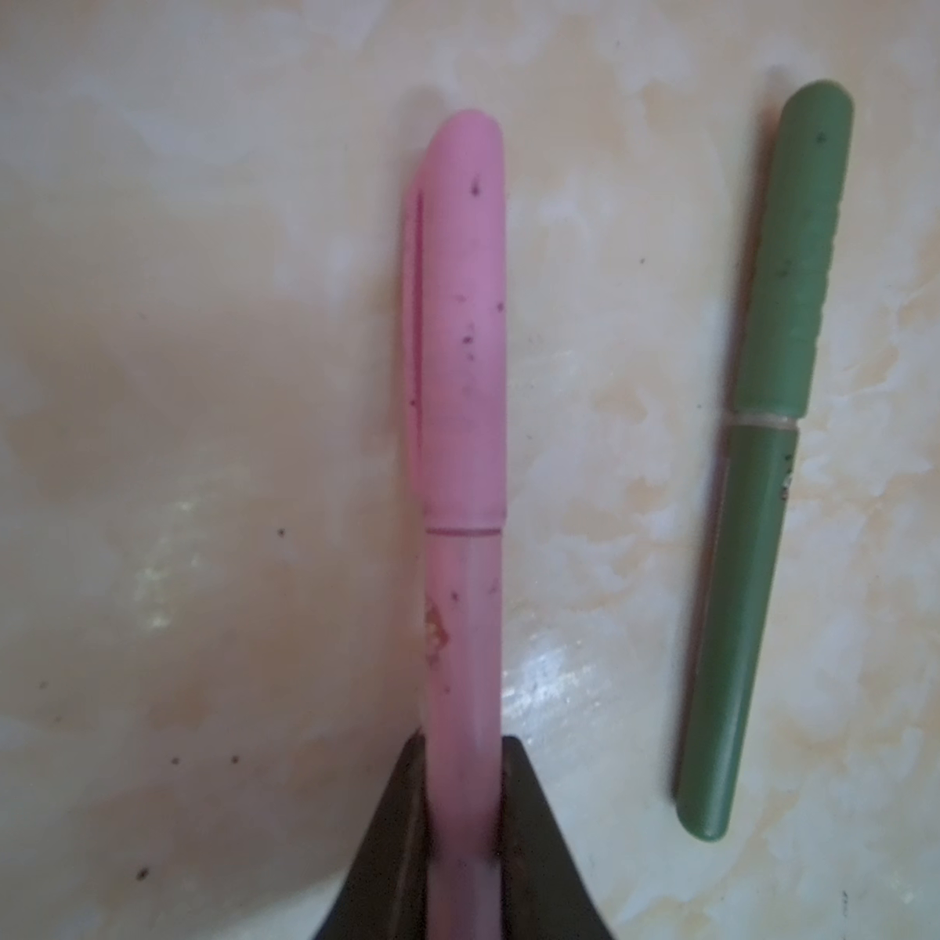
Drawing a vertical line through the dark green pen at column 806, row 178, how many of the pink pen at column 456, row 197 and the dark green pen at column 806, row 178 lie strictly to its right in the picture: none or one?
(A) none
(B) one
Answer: (A)
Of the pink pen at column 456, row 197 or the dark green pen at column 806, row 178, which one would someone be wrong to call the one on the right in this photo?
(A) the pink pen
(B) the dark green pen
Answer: (A)
